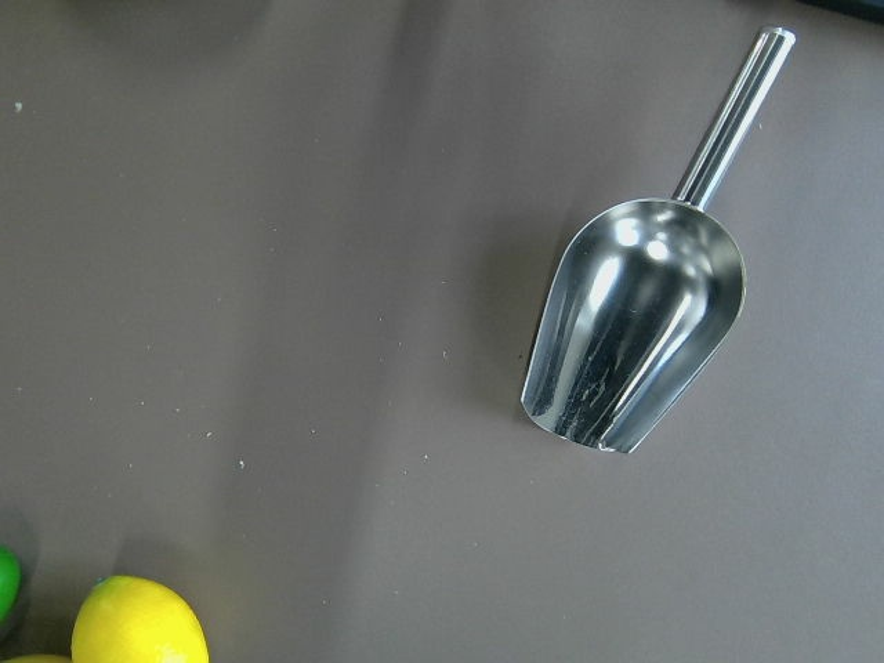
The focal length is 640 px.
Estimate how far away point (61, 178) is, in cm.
38.9
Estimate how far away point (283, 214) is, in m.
0.383
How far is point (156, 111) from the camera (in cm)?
38.4
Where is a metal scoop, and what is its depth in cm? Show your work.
Location: (645, 293)
Edges: (629, 202), (743, 289)
Apparent span = √((743 − 629)² + (289 − 202)²) = 143 px
Physical span ≈ 7.4 cm
Distance = focal length × physical span / apparent span = 640 × 7.4 / 143 = 33.1 cm
